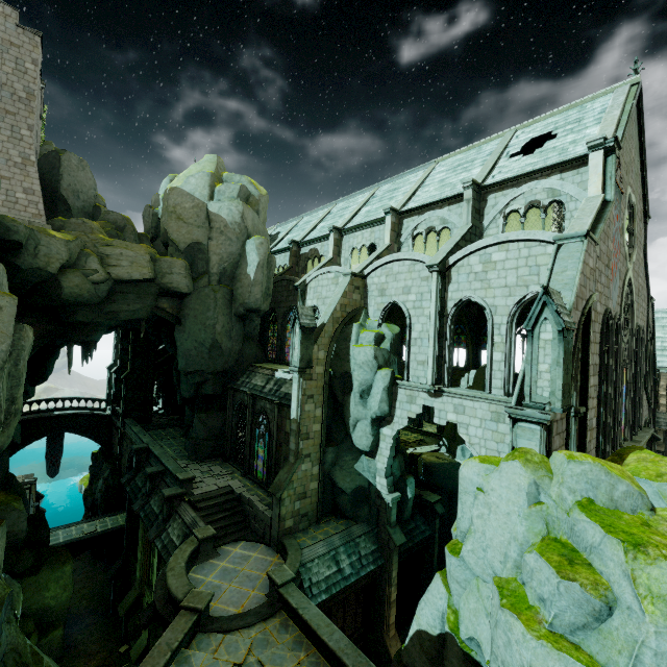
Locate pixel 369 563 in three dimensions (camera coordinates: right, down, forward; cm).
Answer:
(195, 1248, 1811)

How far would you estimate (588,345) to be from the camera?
41.3ft

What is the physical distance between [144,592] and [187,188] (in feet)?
93.4

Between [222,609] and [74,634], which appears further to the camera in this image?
[74,634]

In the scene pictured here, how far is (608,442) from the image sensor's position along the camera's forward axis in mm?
15016

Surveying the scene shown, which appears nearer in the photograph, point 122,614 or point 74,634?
point 122,614

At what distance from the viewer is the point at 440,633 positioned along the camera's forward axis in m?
10.3

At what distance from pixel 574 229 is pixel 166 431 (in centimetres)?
3493

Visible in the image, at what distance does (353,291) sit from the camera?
20.8 meters

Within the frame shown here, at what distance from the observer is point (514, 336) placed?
47.8 feet

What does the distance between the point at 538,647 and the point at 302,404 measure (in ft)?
43.6

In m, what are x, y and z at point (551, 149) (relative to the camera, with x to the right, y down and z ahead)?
(11.82, -9.95, 18.05)

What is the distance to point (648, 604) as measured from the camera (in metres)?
6.03

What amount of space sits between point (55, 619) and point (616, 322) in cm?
3612

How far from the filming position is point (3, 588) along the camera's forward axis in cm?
854

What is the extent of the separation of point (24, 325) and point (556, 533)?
58.0 feet

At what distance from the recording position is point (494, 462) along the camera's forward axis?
10109mm

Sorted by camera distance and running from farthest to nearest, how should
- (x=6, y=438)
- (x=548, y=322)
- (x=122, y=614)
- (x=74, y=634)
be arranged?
(x=74, y=634) → (x=122, y=614) → (x=6, y=438) → (x=548, y=322)

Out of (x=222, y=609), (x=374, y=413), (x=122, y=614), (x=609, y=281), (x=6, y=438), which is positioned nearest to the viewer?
(x=6, y=438)

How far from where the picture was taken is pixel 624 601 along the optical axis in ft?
20.7

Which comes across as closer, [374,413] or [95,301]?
[374,413]

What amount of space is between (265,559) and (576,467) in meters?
15.2

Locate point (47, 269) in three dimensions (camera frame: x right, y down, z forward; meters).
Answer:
(-13.83, -3.10, 16.12)
